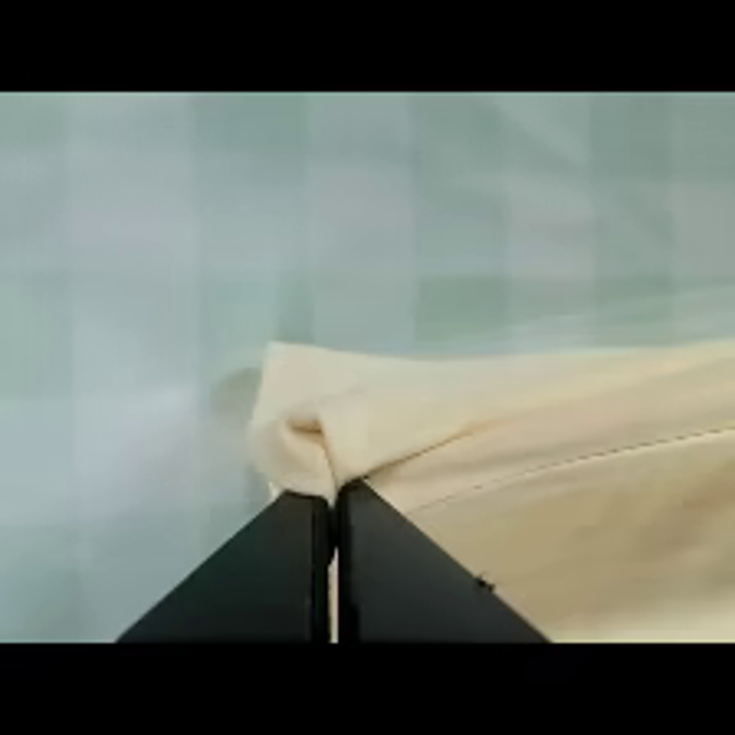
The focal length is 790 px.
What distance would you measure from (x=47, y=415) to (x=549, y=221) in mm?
198

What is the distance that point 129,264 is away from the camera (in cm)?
25.7

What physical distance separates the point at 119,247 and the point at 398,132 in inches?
4.27

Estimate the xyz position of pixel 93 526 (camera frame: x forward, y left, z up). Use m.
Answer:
(0.253, 0.080, -0.047)

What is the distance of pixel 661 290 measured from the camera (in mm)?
323

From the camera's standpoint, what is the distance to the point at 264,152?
10.65 inches

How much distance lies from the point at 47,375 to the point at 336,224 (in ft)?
0.36

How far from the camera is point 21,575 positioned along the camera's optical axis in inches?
9.73

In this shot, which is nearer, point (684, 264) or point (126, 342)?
point (126, 342)

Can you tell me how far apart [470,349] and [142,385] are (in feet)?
0.39

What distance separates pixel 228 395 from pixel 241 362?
0.039 feet

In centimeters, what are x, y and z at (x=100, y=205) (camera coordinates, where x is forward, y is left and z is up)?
(25.4, 7.8, 5.7)

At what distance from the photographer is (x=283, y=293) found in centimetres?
27.5

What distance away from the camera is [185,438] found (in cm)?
26.2

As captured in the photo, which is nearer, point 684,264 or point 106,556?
point 106,556

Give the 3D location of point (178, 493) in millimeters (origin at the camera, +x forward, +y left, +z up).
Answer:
(261, 54, -38)

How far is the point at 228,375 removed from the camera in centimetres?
26.7

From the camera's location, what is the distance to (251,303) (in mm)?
271

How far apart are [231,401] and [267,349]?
0.02m

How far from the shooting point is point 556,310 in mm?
308
